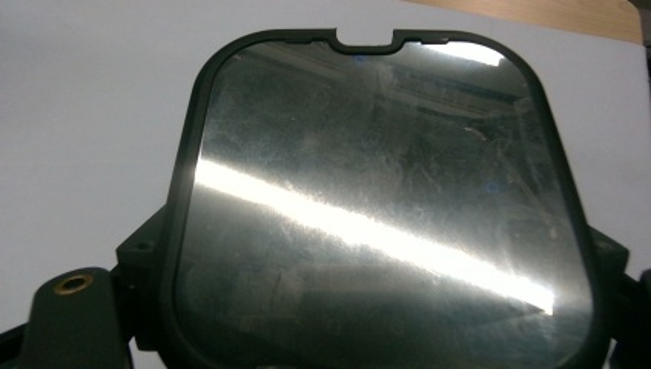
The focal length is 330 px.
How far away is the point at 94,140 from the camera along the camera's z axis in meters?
0.193

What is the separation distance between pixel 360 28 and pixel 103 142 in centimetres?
17.5

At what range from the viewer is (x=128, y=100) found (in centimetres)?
20.7

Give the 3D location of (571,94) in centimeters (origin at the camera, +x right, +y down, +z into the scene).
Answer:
(14.0, -5.1, 18.7)

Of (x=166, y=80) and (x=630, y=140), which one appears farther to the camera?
(x=166, y=80)

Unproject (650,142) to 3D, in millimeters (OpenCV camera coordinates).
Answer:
(166, -21, 170)

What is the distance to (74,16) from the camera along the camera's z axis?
0.837 feet

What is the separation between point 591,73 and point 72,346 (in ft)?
0.845

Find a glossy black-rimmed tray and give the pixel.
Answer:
(380, 208)

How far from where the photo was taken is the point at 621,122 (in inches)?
6.91

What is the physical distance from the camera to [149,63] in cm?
22.2

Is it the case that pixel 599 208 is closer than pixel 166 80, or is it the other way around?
pixel 599 208

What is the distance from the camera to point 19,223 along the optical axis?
169 millimetres

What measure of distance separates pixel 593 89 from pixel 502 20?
0.075m

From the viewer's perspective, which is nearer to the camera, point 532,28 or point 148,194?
point 148,194

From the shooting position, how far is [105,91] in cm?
21.2

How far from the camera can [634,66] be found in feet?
0.638

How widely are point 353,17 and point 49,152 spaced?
20.7 centimetres
